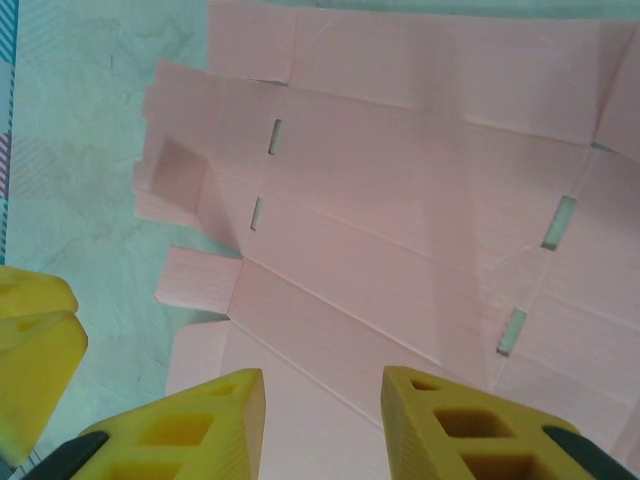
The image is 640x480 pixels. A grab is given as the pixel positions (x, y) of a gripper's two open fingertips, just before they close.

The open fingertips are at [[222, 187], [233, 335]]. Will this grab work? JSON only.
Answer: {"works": false, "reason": "slips"}

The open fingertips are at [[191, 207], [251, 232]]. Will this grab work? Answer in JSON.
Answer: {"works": false, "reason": "slips"}

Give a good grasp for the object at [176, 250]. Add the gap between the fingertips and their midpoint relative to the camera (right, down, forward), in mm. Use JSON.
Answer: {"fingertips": [[197, 319], [217, 229]], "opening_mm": 60, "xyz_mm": [-66, 21, 241]}

